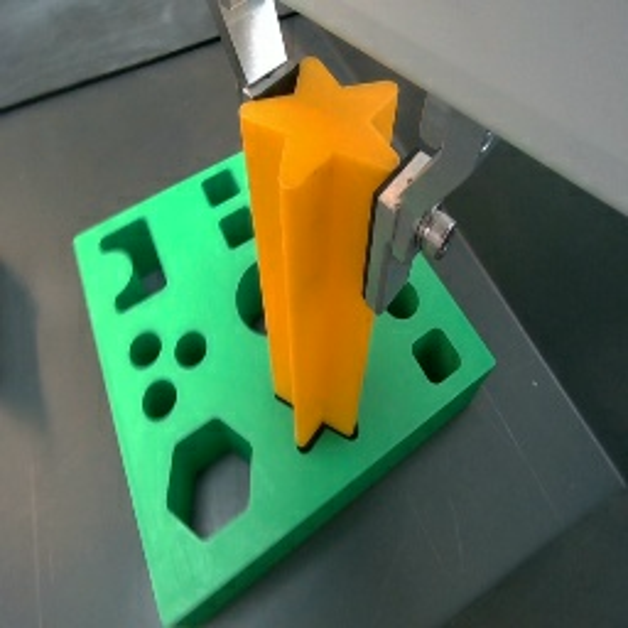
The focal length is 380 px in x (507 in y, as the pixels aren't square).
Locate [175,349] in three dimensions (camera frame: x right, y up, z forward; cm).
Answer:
(-8.9, -1.8, 25.9)

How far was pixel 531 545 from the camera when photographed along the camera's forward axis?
0.828ft

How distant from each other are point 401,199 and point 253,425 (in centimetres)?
16.0

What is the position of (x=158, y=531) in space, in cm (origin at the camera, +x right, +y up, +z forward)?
(-8.3, -9.1, 21.1)

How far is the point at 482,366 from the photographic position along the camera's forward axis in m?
0.251

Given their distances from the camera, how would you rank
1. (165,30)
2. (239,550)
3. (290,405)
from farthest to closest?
(165,30) → (290,405) → (239,550)

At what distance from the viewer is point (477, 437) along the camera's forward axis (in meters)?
0.282

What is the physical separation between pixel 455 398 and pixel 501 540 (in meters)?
0.082

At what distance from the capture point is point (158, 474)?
224mm

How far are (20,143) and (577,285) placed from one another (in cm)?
55.0

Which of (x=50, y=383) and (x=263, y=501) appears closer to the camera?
(x=263, y=501)

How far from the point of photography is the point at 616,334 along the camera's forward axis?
0.253 metres

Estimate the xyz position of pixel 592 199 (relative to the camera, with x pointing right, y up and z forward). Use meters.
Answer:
(0.189, 0.057, 0.251)

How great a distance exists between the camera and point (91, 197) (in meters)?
0.388

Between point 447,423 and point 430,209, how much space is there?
211 mm

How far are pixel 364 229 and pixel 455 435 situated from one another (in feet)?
0.659

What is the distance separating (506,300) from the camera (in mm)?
329

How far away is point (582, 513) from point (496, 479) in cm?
5.7

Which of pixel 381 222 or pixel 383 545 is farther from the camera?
pixel 383 545

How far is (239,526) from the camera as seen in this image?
0.213 metres

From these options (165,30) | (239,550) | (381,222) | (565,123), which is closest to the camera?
(565,123)

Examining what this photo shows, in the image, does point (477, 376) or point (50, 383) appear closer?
point (477, 376)

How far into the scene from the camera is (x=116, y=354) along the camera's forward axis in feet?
0.845
